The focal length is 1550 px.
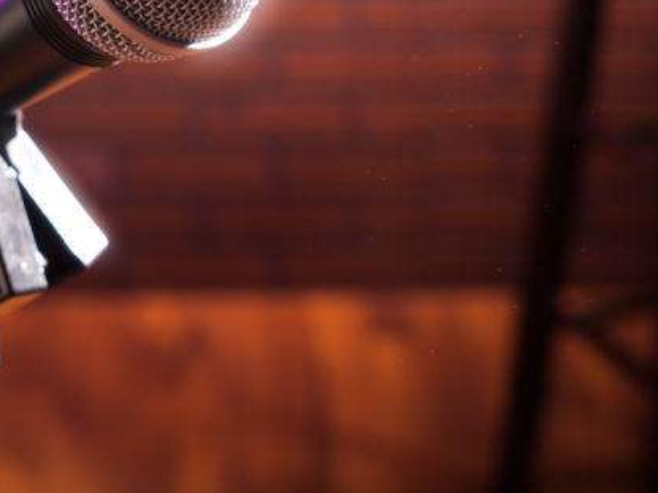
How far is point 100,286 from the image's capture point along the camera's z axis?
269cm

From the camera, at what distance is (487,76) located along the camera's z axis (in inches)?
102

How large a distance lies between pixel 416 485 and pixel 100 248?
4.62 ft

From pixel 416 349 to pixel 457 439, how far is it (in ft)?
0.89

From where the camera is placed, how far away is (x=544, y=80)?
2.59 meters

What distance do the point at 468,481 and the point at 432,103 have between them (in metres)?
0.69

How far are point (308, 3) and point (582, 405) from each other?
78 cm

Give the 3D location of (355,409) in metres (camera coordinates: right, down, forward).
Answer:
(0.04, 0.25, 2.39)

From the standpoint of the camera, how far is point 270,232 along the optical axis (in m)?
2.69

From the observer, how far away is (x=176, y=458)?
2.26m

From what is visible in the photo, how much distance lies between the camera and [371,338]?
102 inches

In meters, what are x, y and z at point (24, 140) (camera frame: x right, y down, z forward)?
(-0.17, -0.06, 0.85)

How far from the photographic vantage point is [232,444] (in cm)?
229

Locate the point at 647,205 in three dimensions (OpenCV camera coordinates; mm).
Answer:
(554, -73, 2714)

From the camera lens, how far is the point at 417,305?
106 inches

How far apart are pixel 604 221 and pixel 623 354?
82cm

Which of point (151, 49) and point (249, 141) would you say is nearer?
point (151, 49)

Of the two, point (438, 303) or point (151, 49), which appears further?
point (438, 303)

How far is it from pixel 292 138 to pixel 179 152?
0.64 ft

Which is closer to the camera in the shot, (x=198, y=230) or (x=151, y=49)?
(x=151, y=49)

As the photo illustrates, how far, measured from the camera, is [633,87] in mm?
2624
